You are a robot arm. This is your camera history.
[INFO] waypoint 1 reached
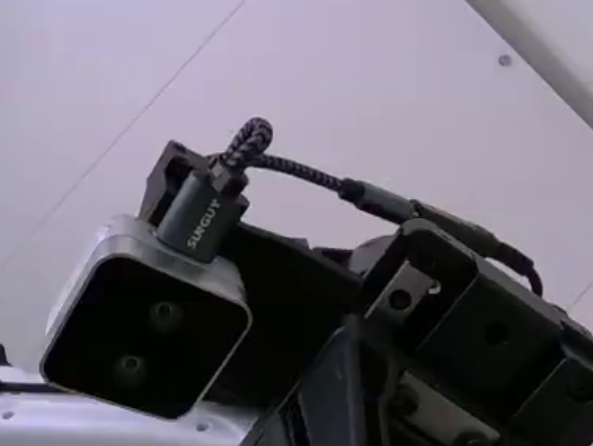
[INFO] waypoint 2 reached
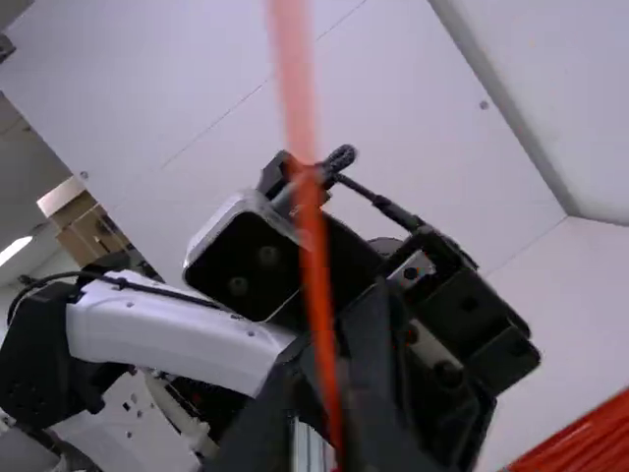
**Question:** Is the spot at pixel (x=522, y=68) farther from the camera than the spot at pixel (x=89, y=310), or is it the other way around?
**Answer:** the spot at pixel (x=522, y=68)

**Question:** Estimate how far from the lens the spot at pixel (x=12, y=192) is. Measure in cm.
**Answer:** about 304.9 cm

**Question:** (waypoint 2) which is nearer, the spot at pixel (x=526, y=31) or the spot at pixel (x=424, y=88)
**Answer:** the spot at pixel (x=526, y=31)

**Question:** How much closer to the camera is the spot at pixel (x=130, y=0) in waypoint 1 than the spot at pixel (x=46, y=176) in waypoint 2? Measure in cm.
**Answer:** 235.8 cm

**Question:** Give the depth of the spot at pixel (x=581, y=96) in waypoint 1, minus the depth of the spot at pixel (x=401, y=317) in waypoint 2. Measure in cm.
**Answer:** 69.5 cm

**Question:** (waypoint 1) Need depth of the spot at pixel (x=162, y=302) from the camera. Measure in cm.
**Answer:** about 14.9 cm

